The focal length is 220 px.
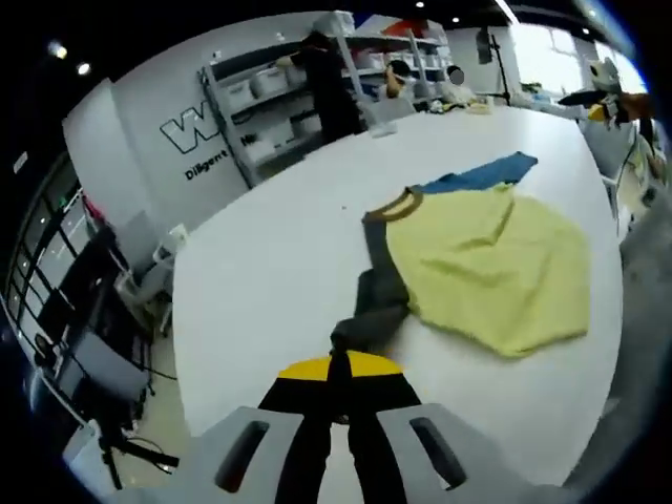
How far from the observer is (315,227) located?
0.48 m

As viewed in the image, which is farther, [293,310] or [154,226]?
[154,226]

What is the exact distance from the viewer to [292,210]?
59.3cm

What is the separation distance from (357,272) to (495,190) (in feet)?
1.07

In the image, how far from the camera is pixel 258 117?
6.962 feet

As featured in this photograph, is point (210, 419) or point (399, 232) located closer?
point (210, 419)

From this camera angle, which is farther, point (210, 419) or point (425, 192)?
point (425, 192)

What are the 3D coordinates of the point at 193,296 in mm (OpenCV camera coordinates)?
(-348, 107, 440)

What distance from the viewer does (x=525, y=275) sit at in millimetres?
218

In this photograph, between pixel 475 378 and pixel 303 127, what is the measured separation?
2.59 meters

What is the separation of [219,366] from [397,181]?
0.55m

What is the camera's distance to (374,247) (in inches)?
14.11

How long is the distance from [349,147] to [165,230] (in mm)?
1972

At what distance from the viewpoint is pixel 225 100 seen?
143.7cm

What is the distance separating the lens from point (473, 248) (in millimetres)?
280

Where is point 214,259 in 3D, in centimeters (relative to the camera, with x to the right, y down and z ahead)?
(-34.1, 2.3, 53.8)

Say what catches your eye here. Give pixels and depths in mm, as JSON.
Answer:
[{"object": "white table", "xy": [263, 263], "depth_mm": 446}]

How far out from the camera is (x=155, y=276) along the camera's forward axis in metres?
1.42
